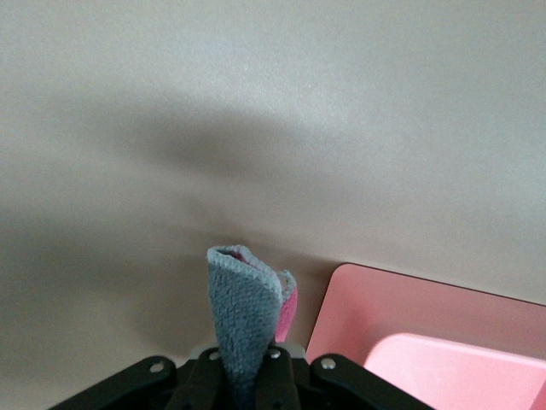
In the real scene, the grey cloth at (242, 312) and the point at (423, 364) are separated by 21.3 cm, point to point.
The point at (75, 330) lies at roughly 24.7 cm from the camera.
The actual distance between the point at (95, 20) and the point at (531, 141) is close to 30.1 cm.
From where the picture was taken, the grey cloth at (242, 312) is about 11.1 cm away.
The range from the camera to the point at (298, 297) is 25.5 cm.
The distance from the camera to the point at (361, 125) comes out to 22.3 cm.
